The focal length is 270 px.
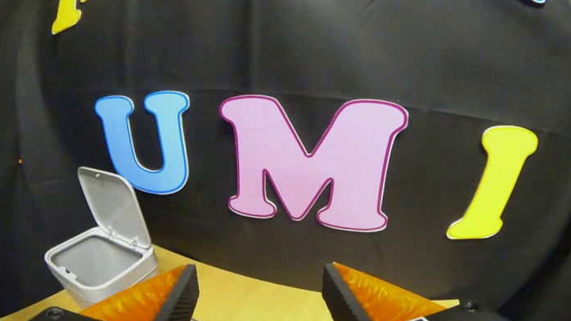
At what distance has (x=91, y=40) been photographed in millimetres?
554

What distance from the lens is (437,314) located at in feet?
0.238

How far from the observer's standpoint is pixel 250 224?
662 millimetres

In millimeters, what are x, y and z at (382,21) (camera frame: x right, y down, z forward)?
(199, -305, 430)

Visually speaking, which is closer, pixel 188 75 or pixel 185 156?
pixel 188 75

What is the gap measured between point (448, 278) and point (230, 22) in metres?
0.931

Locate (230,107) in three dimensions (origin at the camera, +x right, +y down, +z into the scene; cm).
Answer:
(-11.7, -12.8, 55.1)

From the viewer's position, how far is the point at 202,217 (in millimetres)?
699

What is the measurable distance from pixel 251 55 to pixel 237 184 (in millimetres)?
337

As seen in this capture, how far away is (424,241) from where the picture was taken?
0.559m

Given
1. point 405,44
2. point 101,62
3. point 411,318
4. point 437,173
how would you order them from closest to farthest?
point 411,318, point 405,44, point 437,173, point 101,62

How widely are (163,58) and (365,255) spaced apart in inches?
29.37

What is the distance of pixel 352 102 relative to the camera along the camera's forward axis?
490mm

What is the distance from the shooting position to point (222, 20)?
49.1cm

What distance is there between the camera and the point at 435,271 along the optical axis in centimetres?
58.4

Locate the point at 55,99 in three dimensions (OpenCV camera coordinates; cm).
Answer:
(-84.5, -25.6, 68.2)

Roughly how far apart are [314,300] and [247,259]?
25.2 cm

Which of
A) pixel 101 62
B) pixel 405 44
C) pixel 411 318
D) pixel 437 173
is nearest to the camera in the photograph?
pixel 411 318

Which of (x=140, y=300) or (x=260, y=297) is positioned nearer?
(x=140, y=300)

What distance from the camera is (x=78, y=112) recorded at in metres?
0.679

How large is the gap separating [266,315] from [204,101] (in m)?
0.664

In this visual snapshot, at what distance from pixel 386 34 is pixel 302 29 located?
167 millimetres

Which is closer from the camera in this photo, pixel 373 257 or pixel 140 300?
pixel 140 300
